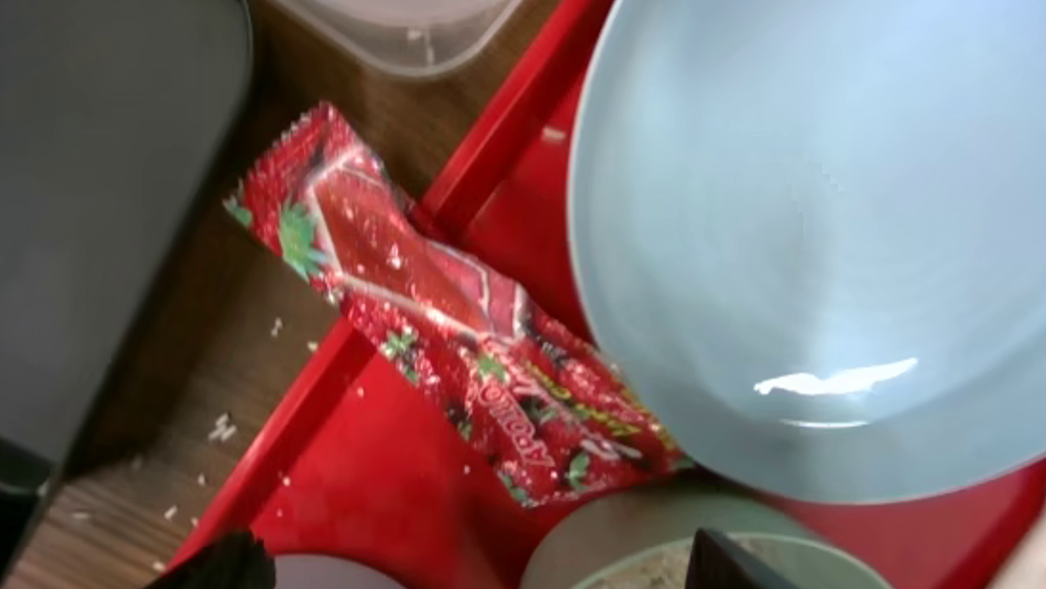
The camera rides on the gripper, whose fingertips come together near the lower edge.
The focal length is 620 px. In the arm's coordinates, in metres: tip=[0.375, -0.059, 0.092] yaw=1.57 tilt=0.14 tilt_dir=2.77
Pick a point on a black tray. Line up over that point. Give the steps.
Black tray: pixel (41, 188)
Spot straight below the gripper: (462, 378)
Gap right in the image ~ -0.112 m
Gap up in the image ~ 0.048 m
Image right, in the arm's axes = (cos(yaw), sin(yaw)) = (cos(1.57), sin(1.57)) = (0.001, 1.000)
Image up, in the arm's axes = (-sin(yaw), cos(yaw)) = (-1.000, 0.001)
Move = gap right * image right + gap up * image up = -0.112 * (0.001, 1.000) + 0.048 * (-1.000, 0.001) = (-0.048, -0.112) m
Target = tip + move = (0.375, -0.059) + (-0.048, -0.112) = (0.327, -0.171) m
Length of the move = sqrt((-0.048)**2 + (-0.112)**2) = 0.122 m
Lined up already (within 0.02 m)? 0.122 >= 0.02, so no
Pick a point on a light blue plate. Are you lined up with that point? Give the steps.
Light blue plate: pixel (823, 209)
Spot straight below the gripper: (462, 378)
Gap right in the image ~ 0.101 m
Gap up in the image ~ 0.044 m
Image right, in the arm's axes = (cos(yaw), sin(yaw)) = (cos(1.57), sin(1.57)) = (0.001, 1.000)
Image up, in the arm's axes = (-sin(yaw), cos(yaw)) = (-1.000, 0.001)
Move = gap right * image right + gap up * image up = 0.101 * (0.001, 1.000) + 0.044 * (-1.000, 0.001) = (-0.044, 0.101) m
Target = tip + move = (0.375, -0.059) + (-0.044, 0.101) = (0.331, 0.042) m
Length of the move = sqrt((-0.044)**2 + 0.101**2) = 0.110 m
Lined up (within 0.02 m)? 0.110 >= 0.02, so no
